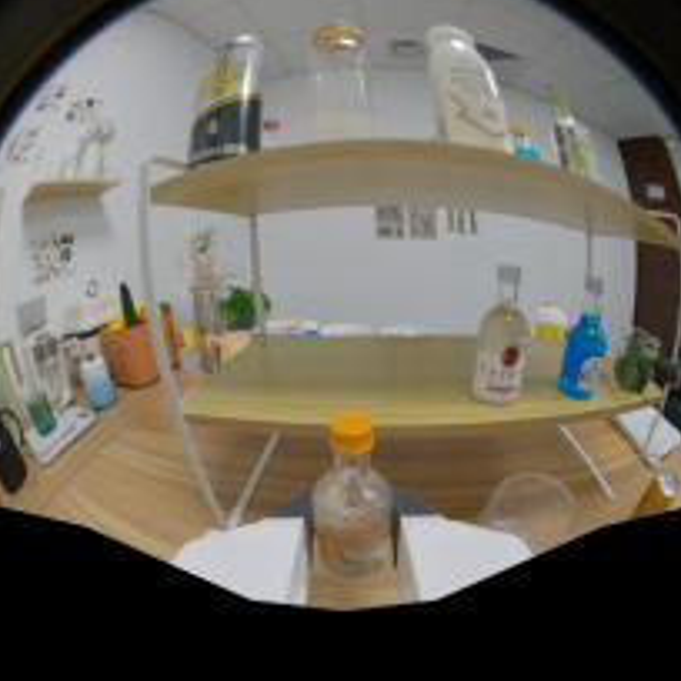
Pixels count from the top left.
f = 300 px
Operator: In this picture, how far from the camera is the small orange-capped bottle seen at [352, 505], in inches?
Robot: About 3.7 in.
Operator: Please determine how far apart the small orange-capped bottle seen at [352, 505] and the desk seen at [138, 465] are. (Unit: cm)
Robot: About 40.8 cm.
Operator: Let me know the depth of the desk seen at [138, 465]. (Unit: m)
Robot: About 0.329 m.
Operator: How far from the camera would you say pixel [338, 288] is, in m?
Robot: About 2.002 m.
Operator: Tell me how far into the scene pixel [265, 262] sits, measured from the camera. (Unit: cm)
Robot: About 200.0 cm.
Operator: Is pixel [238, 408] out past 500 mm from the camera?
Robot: No.
